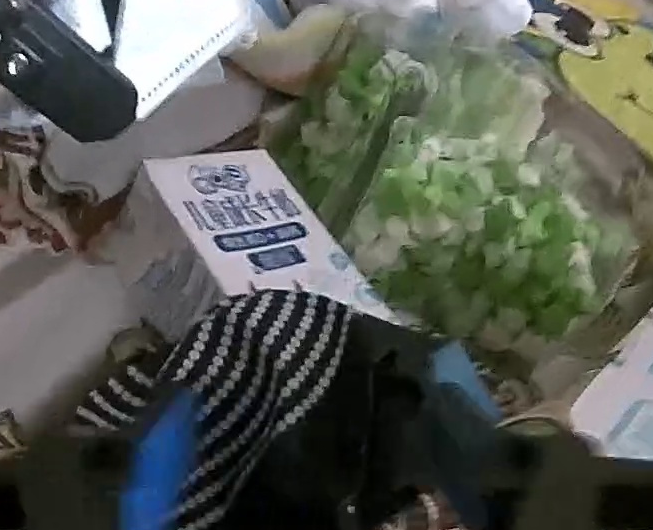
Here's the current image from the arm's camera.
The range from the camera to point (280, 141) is 0.29 m.
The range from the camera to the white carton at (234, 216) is 0.22 m.
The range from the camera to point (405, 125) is 0.25 m.
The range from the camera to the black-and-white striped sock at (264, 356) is 0.15 m.
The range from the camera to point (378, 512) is 0.14 m.
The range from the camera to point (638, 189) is 0.30 m.
